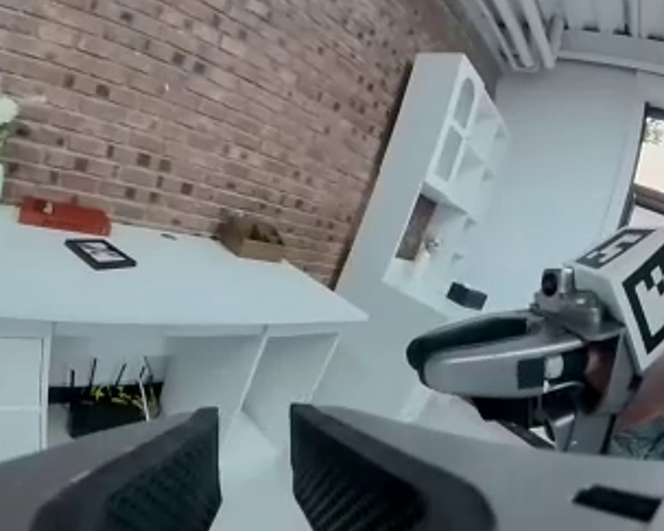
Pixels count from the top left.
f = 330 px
From the lens, point 247,514 is about 98.1 centimetres away.
From the lens, point 448,317 is about 149.3 centimetres away.
From the lens, point 160,112 is about 88.4 centimetres away.
From the lens, point 267,134 is about 121.1 centimetres away.
From the lens, point 55,459 is about 5.7 centimetres away.
From the lens, point 306,503 is about 10.2 centimetres away.
Going straight from point 448,317 to point 267,134 covers 110.4 centimetres.
From the lens, point 381,245 is about 165.9 centimetres away.
